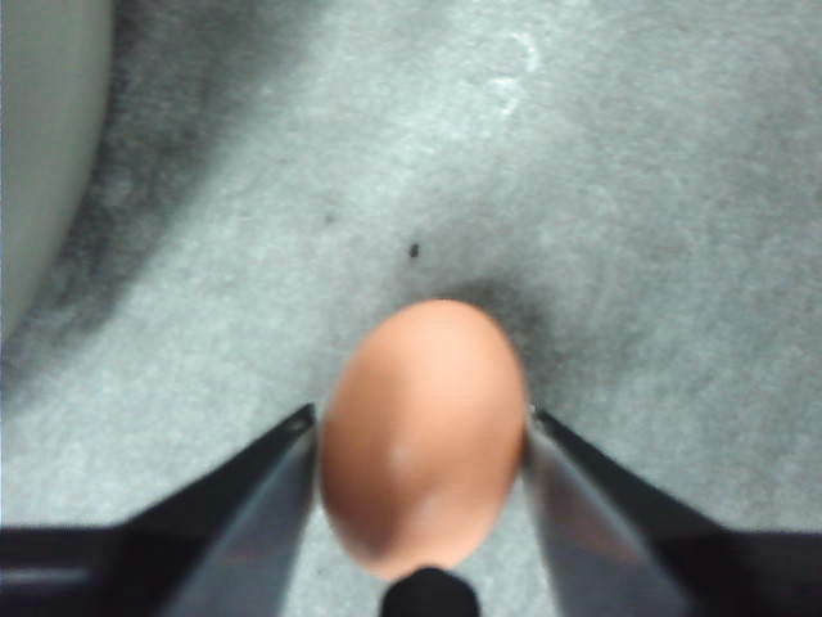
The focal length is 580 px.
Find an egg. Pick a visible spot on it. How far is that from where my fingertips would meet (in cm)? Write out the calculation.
Where the fingertips would meet: at (420, 418), depth ≈ 13.4 cm
Egg: at (424, 427), depth ≈ 10.6 cm
Ahead = object depth - fingertip depth = 10.6 - 13.4 = -2.8 cm
Right of the fingertips ≈ 0.1 cm
Down from the fingertips ≈ -0.4 cm
Distance = √(ahead² + right² + down²) = √((-2.8)² + 0.1² + (-0.4)²) = 2.8 cm
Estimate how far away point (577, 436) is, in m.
0.112
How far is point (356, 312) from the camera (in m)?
0.152
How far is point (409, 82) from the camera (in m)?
0.154
